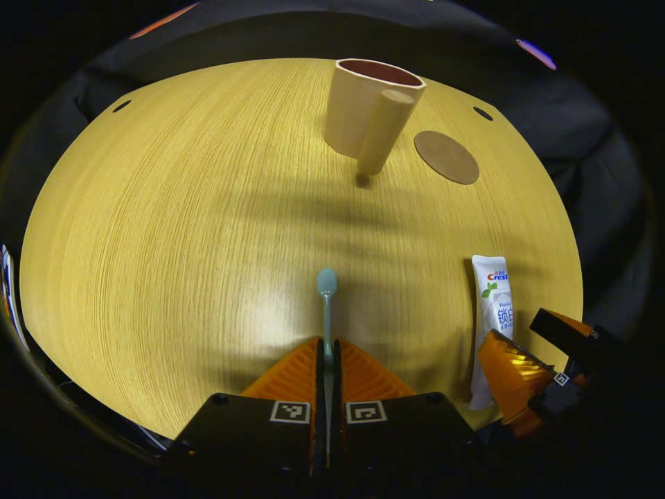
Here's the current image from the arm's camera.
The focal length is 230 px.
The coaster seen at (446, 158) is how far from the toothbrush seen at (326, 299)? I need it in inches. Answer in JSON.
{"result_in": 8.8}

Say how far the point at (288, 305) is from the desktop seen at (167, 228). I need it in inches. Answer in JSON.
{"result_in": 5.0}

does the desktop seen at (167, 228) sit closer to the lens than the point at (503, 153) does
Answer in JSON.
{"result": true}

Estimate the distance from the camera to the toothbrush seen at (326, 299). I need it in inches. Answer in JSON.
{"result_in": 5.7}

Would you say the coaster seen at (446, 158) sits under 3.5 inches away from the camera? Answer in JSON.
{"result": false}

